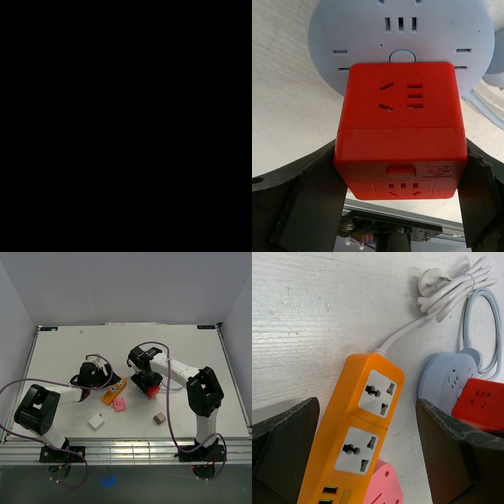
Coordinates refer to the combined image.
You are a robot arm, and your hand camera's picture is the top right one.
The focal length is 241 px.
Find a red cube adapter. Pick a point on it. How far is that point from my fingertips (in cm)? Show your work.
Where the fingertips would meet: at (403, 138), depth ≈ 14.9 cm
Red cube adapter: at (400, 120), depth ≈ 11.1 cm
Ahead = object depth - fingertip depth = 11.1 - 14.9 = -3.8 cm
Right of the fingertips ≈ 0.0 cm
Down from the fingertips ≈ -1.2 cm
Straight-line distance = √(ahead² + right² + down²) = √((-3.8)² + 0.0² + (-1.2)²) = 4.0 cm
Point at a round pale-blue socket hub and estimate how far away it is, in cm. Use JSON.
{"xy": [396, 10], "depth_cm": 10.8}
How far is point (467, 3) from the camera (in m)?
0.106
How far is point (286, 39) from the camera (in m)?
0.152
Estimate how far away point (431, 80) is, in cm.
12.4
